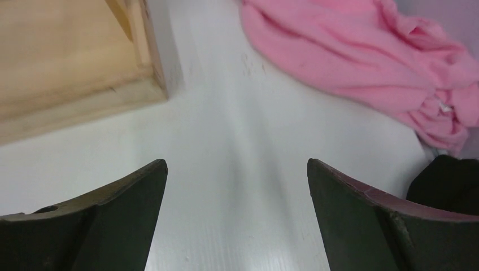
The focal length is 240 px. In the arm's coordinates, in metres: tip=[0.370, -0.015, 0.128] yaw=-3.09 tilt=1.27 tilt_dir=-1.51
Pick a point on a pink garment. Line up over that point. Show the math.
Pink garment: at (378, 56)
Spot straight below the gripper: (237, 192)
Gap right in the picture ≈ 0.158 m
Gap up in the picture ≈ 0.144 m
Picture right, in the arm's axes = (cos(yaw), sin(yaw)) = (cos(-3.09), sin(-3.09)) = (-0.999, -0.052)
Picture up, in the arm's axes = (-sin(yaw), cos(yaw)) = (0.052, -0.999)
Move = gap right × picture right + gap up × picture up = 0.158 × (-0.999, -0.052) + 0.144 × (0.052, -0.999) = (-0.150, -0.152) m
New position = tip + move = (0.370, -0.015) + (-0.150, -0.152) = (0.220, -0.167) m
Length of the move = √((-0.150)² + (-0.152)²) = 0.214 m
Lined up before the move (within 0.02 m)? 0.214 ≥ 0.02, so no
